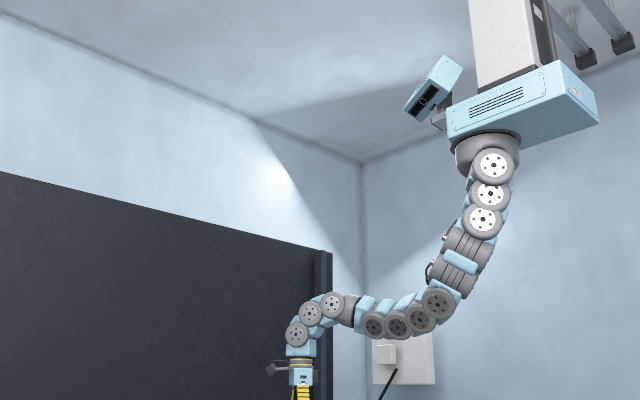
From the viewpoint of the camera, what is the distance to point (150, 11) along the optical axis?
2124 millimetres

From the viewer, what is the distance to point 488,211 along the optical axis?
4.058 feet

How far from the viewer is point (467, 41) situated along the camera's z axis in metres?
2.296

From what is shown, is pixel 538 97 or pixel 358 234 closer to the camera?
pixel 538 97

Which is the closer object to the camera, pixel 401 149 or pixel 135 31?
pixel 135 31

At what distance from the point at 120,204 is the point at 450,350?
179.8cm

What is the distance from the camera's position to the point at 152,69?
8.221 ft

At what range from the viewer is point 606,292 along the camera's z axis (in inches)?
87.44

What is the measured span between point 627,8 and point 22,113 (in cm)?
247.5

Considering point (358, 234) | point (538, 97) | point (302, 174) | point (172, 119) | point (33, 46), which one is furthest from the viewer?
point (358, 234)

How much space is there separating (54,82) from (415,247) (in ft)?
6.647

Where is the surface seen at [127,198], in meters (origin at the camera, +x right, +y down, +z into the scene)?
(-0.856, -0.007, 2.311)

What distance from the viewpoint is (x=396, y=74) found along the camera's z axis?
8.323 ft

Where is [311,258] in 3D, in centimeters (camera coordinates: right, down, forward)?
(-4.0, 27.2, 241.6)

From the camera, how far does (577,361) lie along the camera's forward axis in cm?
223.9

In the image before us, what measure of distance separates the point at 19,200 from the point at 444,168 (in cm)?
217.1

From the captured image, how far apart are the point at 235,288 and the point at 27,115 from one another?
1096mm

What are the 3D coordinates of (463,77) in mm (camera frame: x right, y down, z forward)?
(707, -603, 2559)

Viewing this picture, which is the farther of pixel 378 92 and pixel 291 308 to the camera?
pixel 378 92

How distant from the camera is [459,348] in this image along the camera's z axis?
2.661m

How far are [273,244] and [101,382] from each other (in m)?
0.886

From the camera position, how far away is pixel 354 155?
11.171ft

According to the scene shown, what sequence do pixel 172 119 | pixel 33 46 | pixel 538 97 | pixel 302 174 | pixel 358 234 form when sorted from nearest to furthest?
1. pixel 538 97
2. pixel 33 46
3. pixel 172 119
4. pixel 302 174
5. pixel 358 234
